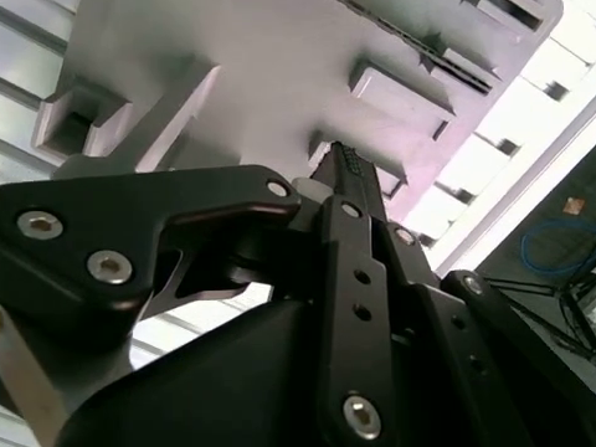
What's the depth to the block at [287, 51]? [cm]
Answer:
25 cm
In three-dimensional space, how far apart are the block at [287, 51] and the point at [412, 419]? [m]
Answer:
0.21 m
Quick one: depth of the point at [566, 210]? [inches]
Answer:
47 in
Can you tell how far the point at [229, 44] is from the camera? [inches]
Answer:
10 in
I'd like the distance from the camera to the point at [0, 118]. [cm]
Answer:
29 cm
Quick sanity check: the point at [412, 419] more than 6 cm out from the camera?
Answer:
yes
